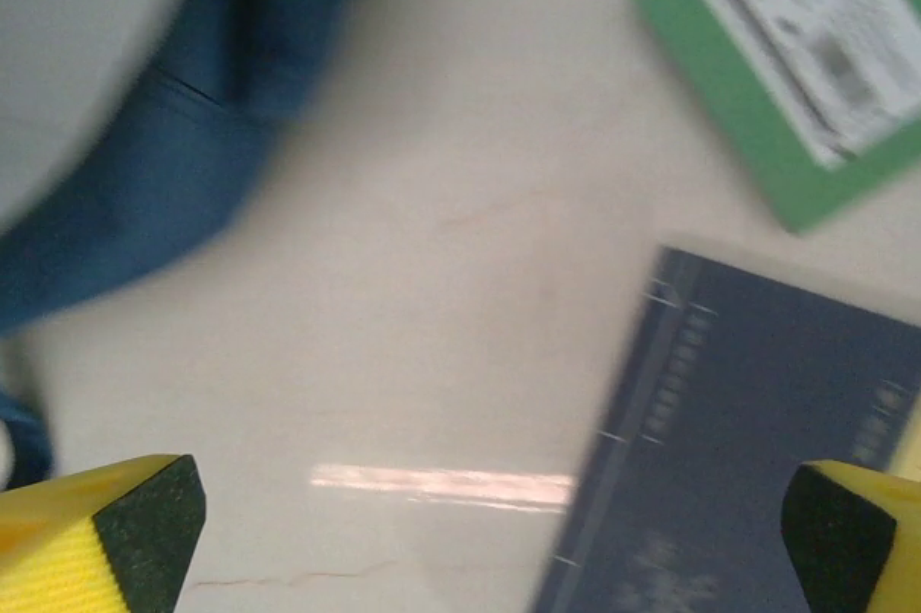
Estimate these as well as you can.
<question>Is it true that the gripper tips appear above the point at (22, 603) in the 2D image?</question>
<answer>yes</answer>
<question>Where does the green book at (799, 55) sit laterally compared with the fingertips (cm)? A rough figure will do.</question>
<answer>right: 9</answer>
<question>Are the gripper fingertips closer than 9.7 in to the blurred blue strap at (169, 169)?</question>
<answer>yes</answer>
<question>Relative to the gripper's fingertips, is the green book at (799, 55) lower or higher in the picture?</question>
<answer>higher</answer>
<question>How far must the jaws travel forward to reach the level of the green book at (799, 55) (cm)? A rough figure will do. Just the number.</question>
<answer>12</answer>
